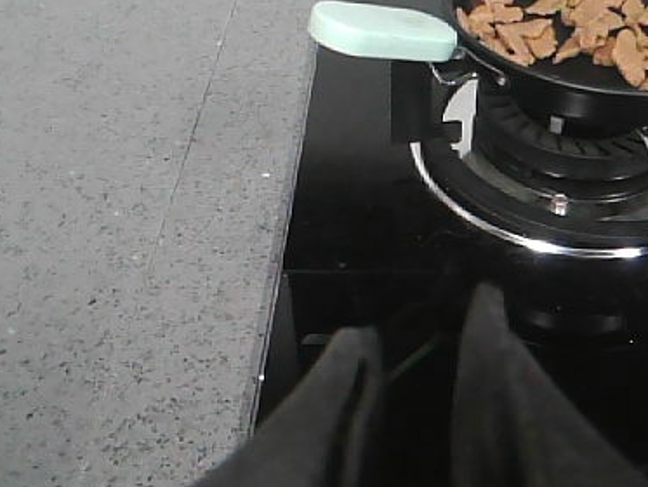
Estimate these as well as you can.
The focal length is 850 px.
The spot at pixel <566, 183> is 0.02 metres above the counter.
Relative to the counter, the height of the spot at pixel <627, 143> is 0.04 metres.
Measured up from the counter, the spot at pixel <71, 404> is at 0.00 metres.
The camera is 0.29 metres above the counter.
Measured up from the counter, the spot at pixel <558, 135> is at 0.04 metres.
